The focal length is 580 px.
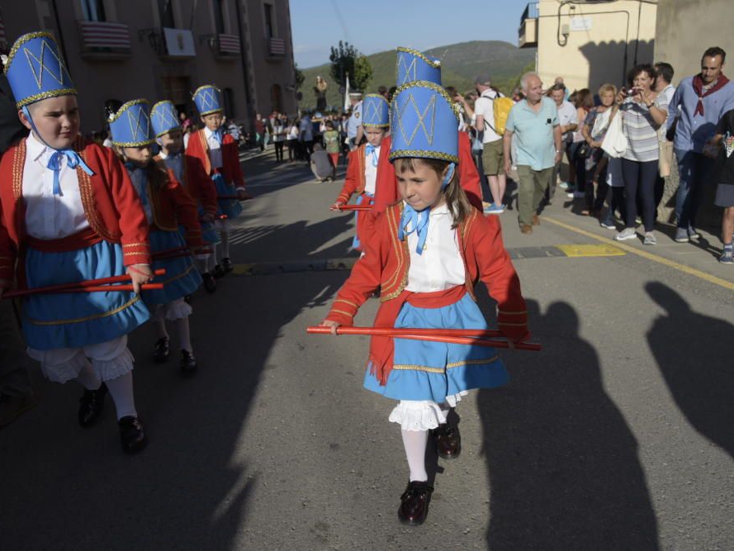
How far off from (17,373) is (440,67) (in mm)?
3537

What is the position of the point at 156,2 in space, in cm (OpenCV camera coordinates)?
(-926, -1201, 2558)

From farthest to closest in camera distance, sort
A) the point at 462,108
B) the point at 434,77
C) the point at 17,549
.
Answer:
1. the point at 462,108
2. the point at 434,77
3. the point at 17,549

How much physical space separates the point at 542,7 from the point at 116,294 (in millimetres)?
25215

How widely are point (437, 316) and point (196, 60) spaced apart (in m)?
29.2

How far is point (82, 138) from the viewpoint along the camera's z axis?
9.98 feet

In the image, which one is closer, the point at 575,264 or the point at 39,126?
the point at 39,126

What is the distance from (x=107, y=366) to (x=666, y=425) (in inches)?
120

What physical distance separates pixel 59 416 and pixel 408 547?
244 centimetres

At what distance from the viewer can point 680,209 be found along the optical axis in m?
6.84

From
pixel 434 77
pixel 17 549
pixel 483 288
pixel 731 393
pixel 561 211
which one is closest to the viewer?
pixel 17 549

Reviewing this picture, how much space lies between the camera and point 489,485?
9.21ft

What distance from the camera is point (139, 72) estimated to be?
2514cm

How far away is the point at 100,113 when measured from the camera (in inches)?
930

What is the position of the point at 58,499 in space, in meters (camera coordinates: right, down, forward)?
(-1.52, 1.10, 2.87)

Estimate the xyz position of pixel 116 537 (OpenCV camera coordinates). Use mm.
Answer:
(-1115, 1167, 2594)

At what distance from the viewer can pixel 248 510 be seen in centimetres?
272

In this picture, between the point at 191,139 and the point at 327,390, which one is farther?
the point at 191,139

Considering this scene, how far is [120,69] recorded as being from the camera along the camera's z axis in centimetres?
2423

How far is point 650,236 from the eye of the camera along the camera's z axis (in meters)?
6.75

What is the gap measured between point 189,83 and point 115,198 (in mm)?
27872

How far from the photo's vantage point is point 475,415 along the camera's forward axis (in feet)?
11.2

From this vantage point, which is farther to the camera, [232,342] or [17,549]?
[232,342]
